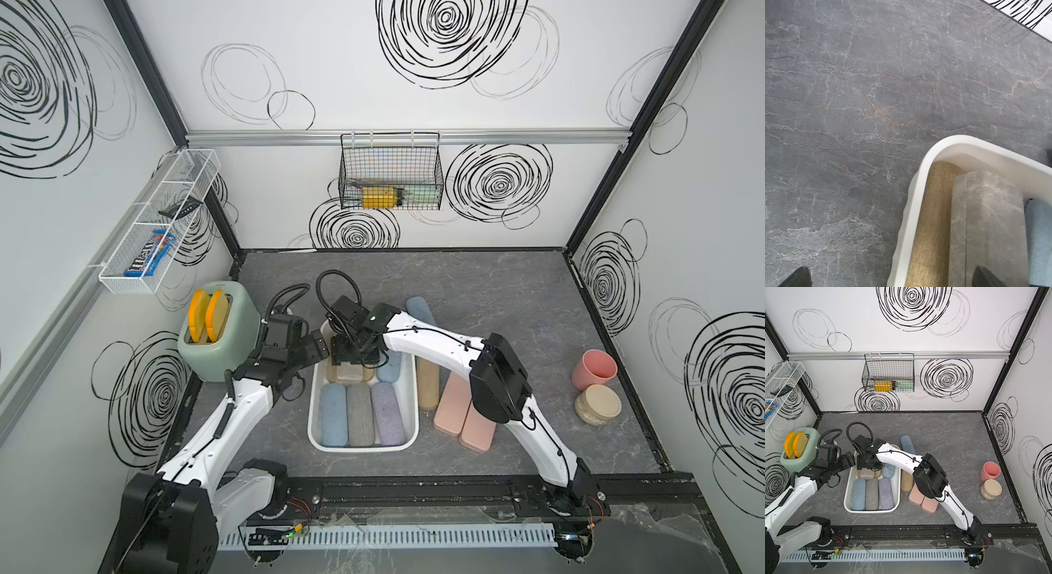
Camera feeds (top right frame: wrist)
Operator: Compared with the jaws, is the tan case seen at (928, 244) on the left or the right?
A: right
B: left
Robot: A
Operator: What is the fingertip distance to the flat grey-beige case seen at (991, 217)?
A: 22 mm
B: 95 mm
C: 197 mm
D: 46 mm
Robot: B
Operator: For the next grasp on the blue case seen at (1043, 244), shift left or shift right?
A: right
B: left
Robot: A
Operator: Quick one: depth of the blue case seen at (1043, 244)?
A: 134 mm
B: 221 mm
Robot: B
